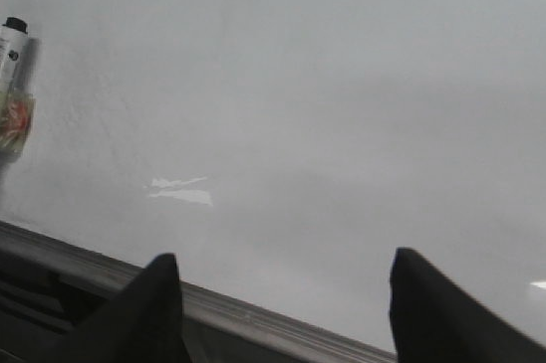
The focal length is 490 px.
**how far sideways is the marker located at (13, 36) from the tool tip
Measure in cm. Use a full sentence.**
The lateral move that lines the hand up with the marker is 18.6 cm to the left.

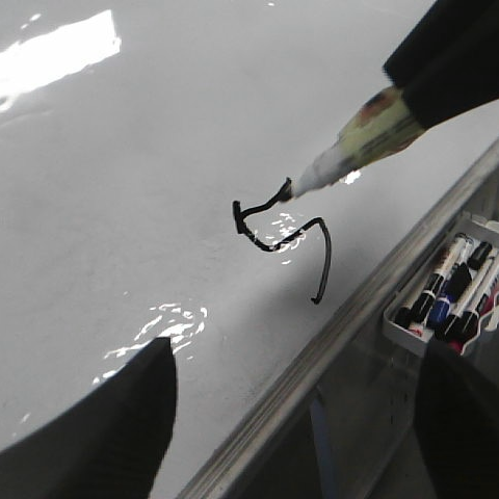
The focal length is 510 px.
**how far sideways is the marker pen located at (465, 332) from the tool tip
Measure in cm. Use a full sentence.**
The lateral move that lines the hand up with the marker pen located at (465, 332) is 16.8 cm to the right.

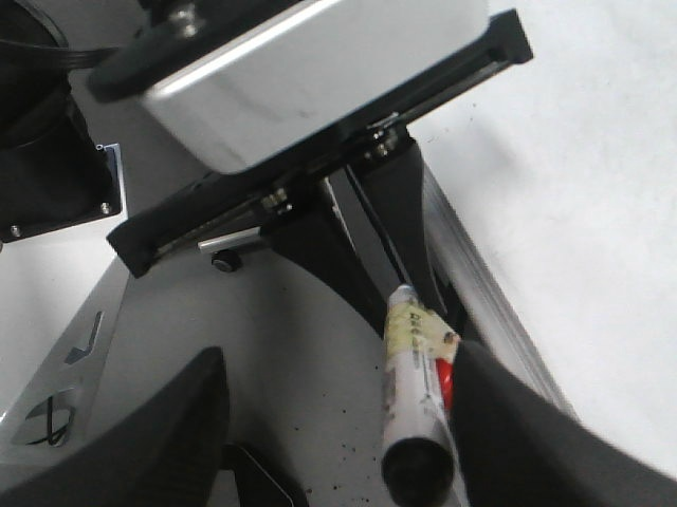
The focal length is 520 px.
**how far sideways is the marker from the tool tip
Measure in cm. Use a full sentence.**
The lateral move that lines the hand up with the marker is 1.4 cm to the right.

